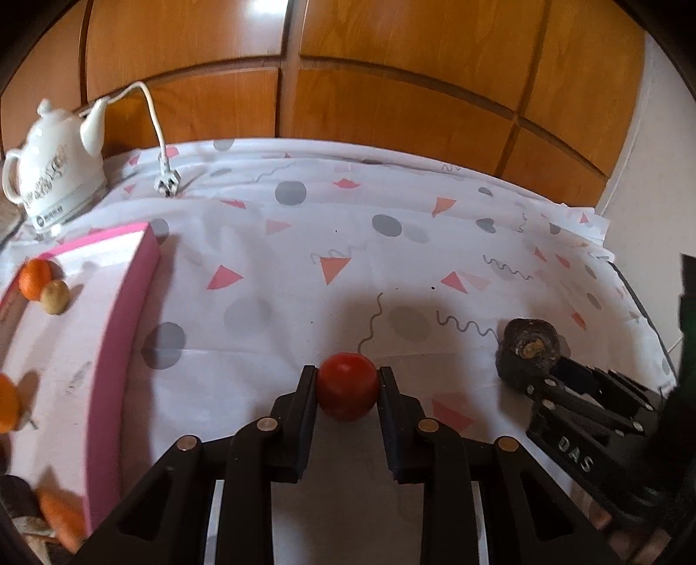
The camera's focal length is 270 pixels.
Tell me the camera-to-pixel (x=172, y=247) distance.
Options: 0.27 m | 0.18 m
0.18 m
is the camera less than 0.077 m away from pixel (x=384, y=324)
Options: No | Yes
No
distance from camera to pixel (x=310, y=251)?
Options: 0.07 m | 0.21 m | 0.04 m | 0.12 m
0.21 m
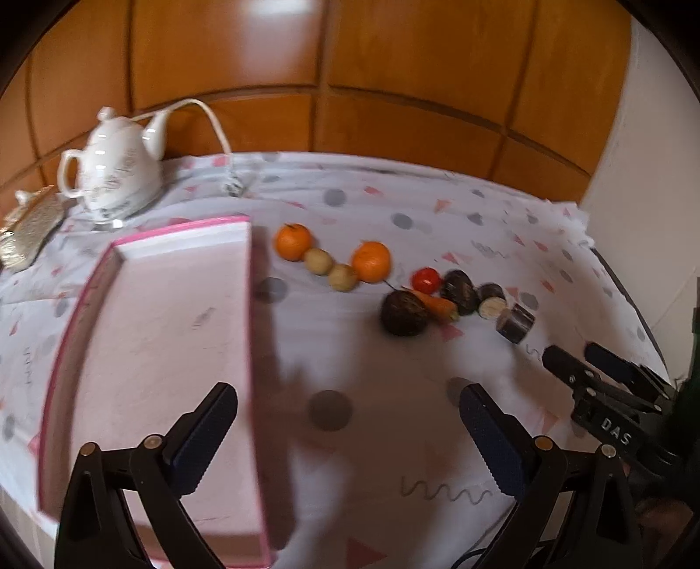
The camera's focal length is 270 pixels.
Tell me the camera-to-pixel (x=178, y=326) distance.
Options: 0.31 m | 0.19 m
0.19 m
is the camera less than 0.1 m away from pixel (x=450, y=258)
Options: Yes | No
No
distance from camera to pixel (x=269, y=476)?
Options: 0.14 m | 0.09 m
0.14 m
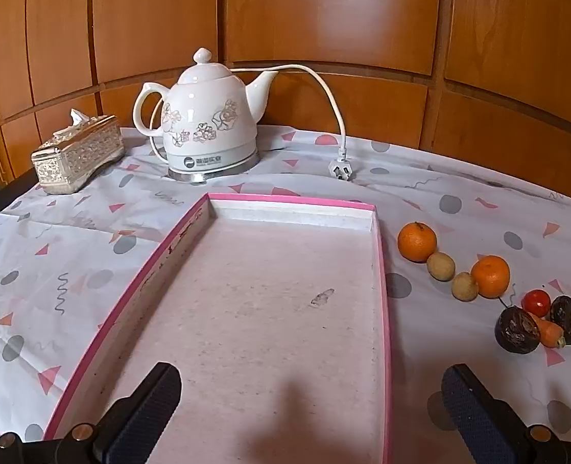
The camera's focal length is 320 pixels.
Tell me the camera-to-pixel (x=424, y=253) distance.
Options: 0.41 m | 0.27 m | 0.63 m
0.27 m
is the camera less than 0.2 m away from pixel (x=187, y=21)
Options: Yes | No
No
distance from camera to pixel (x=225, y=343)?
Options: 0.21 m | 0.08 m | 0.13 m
0.21 m
